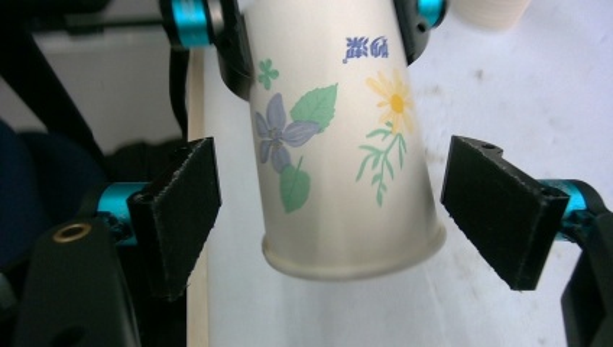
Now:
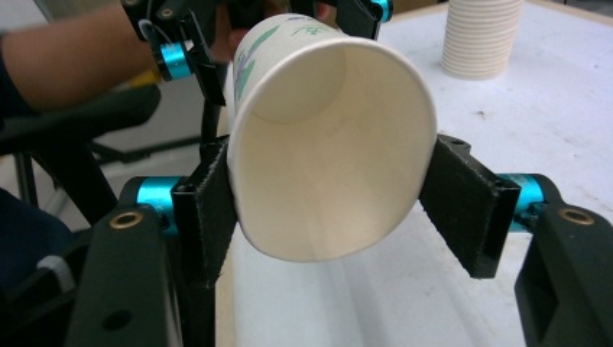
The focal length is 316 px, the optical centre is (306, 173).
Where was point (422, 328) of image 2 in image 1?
[381, 291]
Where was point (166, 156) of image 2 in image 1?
[124, 36]
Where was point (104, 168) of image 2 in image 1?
[46, 40]
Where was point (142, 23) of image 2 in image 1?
moved
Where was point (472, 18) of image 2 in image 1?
out of view
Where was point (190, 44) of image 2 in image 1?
moved
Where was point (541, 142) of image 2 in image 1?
[527, 119]
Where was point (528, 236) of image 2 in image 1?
hidden
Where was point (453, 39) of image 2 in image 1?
out of view
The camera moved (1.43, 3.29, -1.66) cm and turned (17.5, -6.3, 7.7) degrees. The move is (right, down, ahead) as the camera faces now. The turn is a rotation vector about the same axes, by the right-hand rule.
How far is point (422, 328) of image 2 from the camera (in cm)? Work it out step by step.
Same point in image 1: (381, 291)
Lens distortion: small
With the camera's turn undone = (381, 291) rotated by (-17.5, 6.3, -7.7) degrees = (463, 410)
Shift in y = 410 - 328 = 82 px
Pixels from centre = 410 - 173 = 237 px
Depth = (focal length * move down - pixels from centre * move ahead) / shift = (316 * 3.29 - 237 * (-1.66)) / 82 = (1039.64 - (-393.42)) / 82 = 1433.06 / 82 = 17.5 cm
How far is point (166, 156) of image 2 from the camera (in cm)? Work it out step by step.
Same point in image 1: (124, 36)
Lens distortion: small
With the camera's turn undone = (124, 36) rotated by (-17.5, 6.3, -7.7) degrees = (169, 164)
Shift in y = 164 - 156 = 8 px, too small to triangulate
Estimated depth: about 154.9 cm
